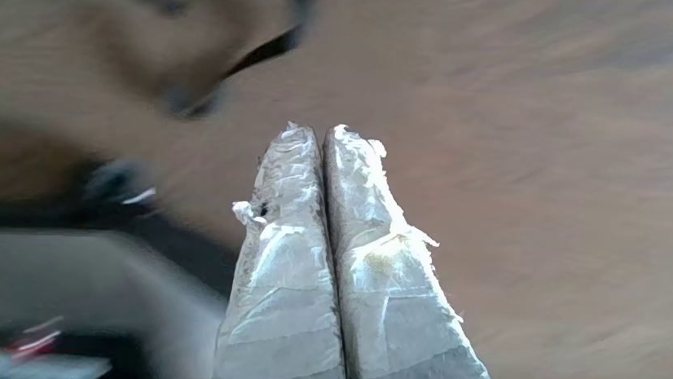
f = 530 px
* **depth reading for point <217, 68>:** 23.8 inches
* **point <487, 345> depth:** 28.1 inches
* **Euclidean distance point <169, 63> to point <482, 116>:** 14.5 inches
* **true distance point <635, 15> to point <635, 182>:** 7.1 inches
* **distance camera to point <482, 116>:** 23.9 inches
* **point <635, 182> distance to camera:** 24.5 inches
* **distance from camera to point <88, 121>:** 25.1 inches
